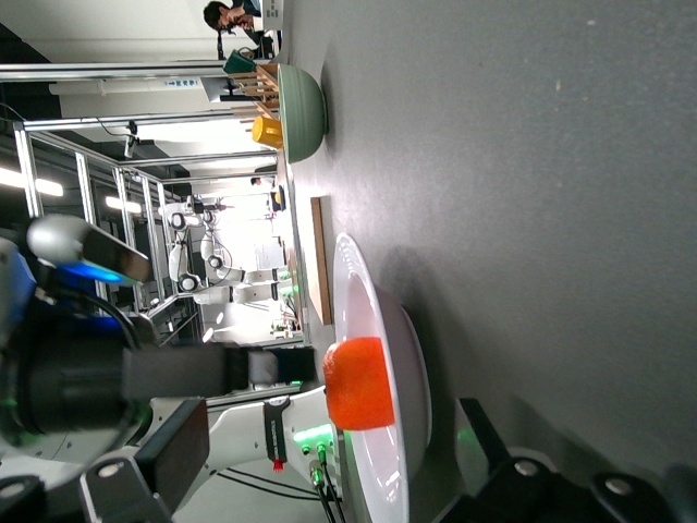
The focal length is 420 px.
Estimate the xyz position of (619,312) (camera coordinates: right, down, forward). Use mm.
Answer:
(70, 13, 109)

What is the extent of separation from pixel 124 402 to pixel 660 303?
258 millimetres

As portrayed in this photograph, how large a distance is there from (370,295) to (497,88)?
12.2cm

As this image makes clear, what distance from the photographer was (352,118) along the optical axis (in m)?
0.401

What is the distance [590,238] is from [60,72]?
65.57 inches

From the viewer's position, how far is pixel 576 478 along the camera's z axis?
132 mm

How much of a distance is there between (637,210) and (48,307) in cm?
30.4

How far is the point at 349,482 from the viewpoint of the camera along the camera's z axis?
763mm

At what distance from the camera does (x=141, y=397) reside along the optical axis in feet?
0.732

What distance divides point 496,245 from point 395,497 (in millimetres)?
186

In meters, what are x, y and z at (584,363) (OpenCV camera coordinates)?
(0.069, 0.030, 0.124)

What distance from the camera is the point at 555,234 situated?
0.130 metres

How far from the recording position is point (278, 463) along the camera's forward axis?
84.5cm

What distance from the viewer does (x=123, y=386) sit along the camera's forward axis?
23.1 centimetres

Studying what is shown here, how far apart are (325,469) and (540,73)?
82.8cm

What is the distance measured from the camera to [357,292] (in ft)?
1.153

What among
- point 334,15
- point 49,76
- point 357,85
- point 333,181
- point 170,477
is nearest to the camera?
point 170,477

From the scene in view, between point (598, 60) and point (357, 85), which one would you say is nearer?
point (598, 60)

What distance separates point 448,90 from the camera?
0.631ft

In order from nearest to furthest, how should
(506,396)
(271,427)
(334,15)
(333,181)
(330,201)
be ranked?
(506,396), (334,15), (333,181), (330,201), (271,427)

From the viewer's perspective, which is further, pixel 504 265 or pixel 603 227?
pixel 504 265

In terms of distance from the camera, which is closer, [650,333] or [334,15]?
[650,333]

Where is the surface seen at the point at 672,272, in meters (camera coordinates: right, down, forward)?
(0.071, 0.002, 0.093)
